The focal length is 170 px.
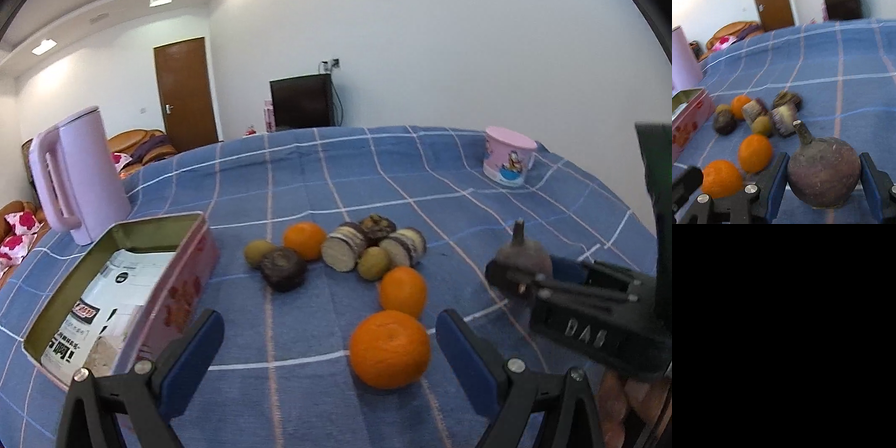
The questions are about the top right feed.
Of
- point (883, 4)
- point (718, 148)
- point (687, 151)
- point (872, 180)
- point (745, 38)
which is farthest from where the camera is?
point (745, 38)

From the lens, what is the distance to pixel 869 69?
10.14 inches

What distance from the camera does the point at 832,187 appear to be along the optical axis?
0.084 m

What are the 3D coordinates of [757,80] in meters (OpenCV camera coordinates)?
(-0.058, -0.065, 0.350)

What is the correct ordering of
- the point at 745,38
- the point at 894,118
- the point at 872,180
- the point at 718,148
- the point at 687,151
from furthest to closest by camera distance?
the point at 745,38
the point at 687,151
the point at 718,148
the point at 894,118
the point at 872,180

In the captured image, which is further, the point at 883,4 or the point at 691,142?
the point at 883,4

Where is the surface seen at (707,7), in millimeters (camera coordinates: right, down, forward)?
(-2071, -2504, 3302)

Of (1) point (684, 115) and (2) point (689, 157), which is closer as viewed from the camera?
(2) point (689, 157)

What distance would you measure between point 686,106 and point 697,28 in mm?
4396

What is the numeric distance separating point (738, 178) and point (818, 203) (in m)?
0.085

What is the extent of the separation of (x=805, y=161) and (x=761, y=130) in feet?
0.359

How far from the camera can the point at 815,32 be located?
0.367 metres

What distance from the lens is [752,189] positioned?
7.8cm

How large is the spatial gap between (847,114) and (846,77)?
97 millimetres

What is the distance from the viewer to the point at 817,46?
36.2 centimetres

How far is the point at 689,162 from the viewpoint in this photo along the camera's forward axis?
216mm

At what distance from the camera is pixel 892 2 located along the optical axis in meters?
0.918

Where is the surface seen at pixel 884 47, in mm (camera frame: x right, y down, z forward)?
(208, -142, 294)

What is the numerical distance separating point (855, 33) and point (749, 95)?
261 mm

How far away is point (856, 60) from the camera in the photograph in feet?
0.970

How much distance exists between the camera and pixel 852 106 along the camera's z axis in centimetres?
19.6

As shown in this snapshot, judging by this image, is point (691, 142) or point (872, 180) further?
point (691, 142)

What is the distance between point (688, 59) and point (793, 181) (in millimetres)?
540
